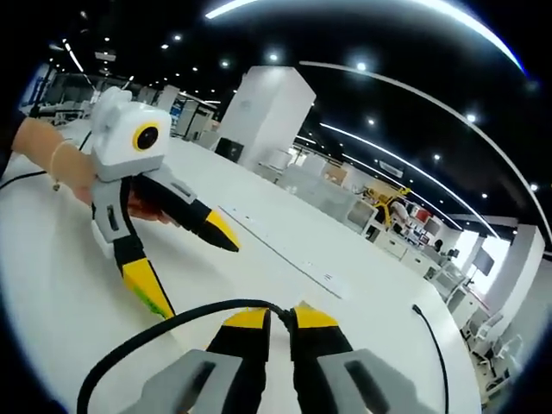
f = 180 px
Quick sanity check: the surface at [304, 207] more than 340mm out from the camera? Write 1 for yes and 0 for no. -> 1
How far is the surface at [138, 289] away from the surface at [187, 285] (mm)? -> Roughly 67mm.
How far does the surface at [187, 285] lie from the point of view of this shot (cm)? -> Close to 15.5cm.
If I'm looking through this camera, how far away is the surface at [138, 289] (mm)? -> It's about 91mm away.
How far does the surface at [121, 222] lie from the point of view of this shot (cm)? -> 10.2cm, roughly.
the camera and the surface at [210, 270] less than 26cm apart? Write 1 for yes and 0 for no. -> 1
